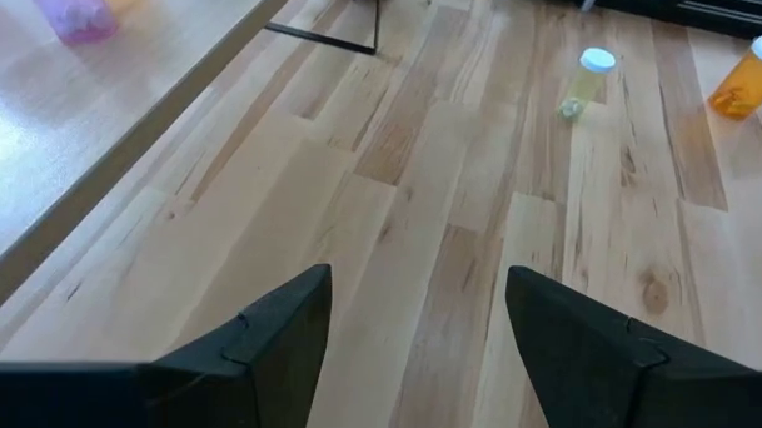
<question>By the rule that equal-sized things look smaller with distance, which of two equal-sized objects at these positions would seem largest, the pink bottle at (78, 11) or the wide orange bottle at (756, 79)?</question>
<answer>the pink bottle</answer>
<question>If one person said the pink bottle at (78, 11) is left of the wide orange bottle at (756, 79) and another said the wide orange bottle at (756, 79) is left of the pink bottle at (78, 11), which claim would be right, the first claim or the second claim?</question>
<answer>the first claim</answer>
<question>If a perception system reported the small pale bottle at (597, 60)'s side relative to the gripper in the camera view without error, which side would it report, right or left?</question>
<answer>right</answer>
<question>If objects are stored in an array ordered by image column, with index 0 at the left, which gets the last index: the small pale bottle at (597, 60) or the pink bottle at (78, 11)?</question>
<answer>the small pale bottle</answer>
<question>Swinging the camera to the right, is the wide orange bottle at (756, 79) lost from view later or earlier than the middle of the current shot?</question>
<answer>later</answer>
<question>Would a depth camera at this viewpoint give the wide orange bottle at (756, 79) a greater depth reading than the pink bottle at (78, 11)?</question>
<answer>yes</answer>
